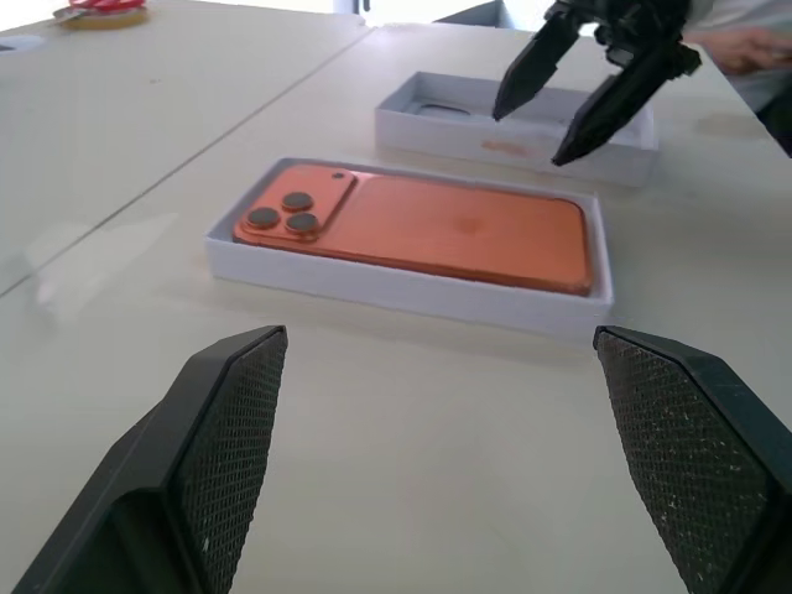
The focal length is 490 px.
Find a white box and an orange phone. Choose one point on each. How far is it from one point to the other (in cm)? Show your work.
White box: at (413, 120), depth ≈ 34.1 cm
Orange phone: at (499, 256), depth ≈ 21.8 cm
Gap across the image ≈ 11.2 cm
Depth gap = 34.1 - 21.8 = 12.3 cm
Straight-line distance = √(gap across the image² + depth gap²) = √(11.2² + 12.3²) = 16.6 cm
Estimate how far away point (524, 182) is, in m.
0.326
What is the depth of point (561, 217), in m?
0.246
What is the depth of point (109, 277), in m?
0.242
